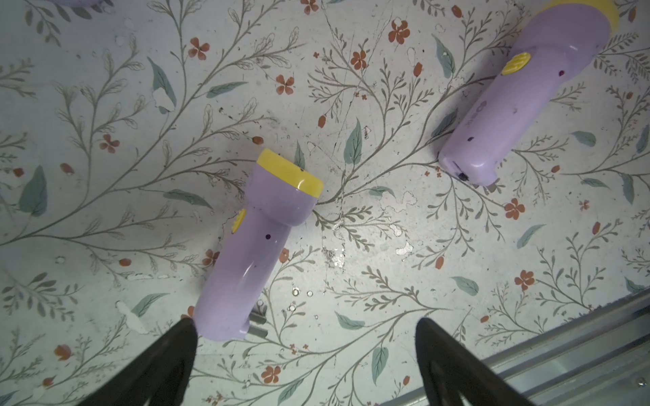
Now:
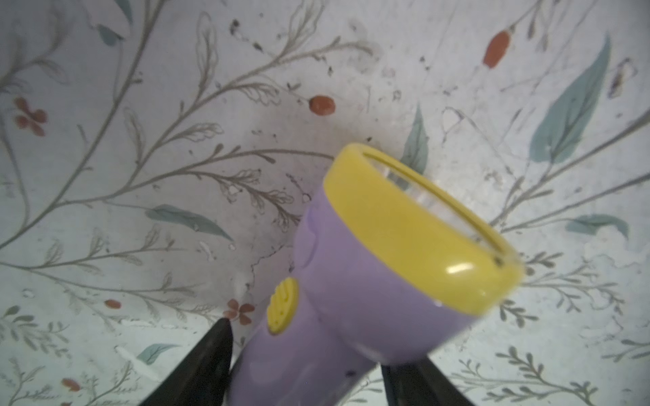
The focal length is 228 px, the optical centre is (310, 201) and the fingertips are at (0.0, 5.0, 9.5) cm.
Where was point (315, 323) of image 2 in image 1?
[256, 214]
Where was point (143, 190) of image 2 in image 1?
[164, 181]
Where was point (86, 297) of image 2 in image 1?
[106, 259]
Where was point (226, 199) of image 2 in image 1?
[211, 185]
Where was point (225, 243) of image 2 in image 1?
[208, 211]
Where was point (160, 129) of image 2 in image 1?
[180, 150]
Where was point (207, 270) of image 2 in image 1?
[195, 229]
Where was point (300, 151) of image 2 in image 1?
[249, 160]
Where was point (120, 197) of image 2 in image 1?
[149, 185]
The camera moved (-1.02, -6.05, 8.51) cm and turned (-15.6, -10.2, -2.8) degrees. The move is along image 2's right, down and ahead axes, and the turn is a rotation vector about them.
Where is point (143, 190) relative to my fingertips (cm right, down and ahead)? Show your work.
Match in image 1: (164, 181)
Lens distortion: small
Without the rotation = (164, 181) rotated by (15.6, 10.2, 2.8) degrees = (211, 114)
Disparity in y = 114 − 190 = -76 px
Pixels from centre = 114 − 201 = -87 px
Depth = (focal length × move down − pixels from centre × move ahead) / disparity = (228 × (-6.05) − (-87) × 8.51) / (-76) = (-1379.4 − (-740.37)) / (-76) = -639.03 / (-76) = 8.4 cm
Right of the camera = (x − centre x) × depth / focal length = (143 − 310) × 8.4 / 228 = -6.2 cm
Down from the camera = (y − centre y) × depth / focal length = (190 − 201) × 8.4 / 228 = -0.4 cm
Offset = (right, down, depth) − fingertips = (-6.2, -0.4, 8.4) − (0.0, 5.0, 9.5) = (-6.2, -5.4, -1.1) cm
Between the fingers? no
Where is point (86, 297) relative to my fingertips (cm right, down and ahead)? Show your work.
Match in image 1: (106, 259)
Lens distortion: small
Without the rotation = (106, 259) rotated by (15.6, 10.2, 2.8) degrees = (172, 185)
Disparity in y = 185 − 297 = -112 px
Pixels from centre = 185 − 201 = -16 px
Depth = (focal length × move down − pixels from centre × move ahead) / disparity = (228 × (-6.05) − (-16) × 8.51) / (-112) = (-1379.4 − (-136.16)) / (-112) = -1243.24 / (-112) = 11.1 cm
Right of the camera ≈ -10.9 cm
Down from the camera ≈ 4.4 cm
Offset = (right, down, depth) − fingertips = (-10.9, 4.4, 11.1) − (0.0, 5.0, 9.5) = (-10.9, -0.6, 1.6) cm
Between the fingers? no
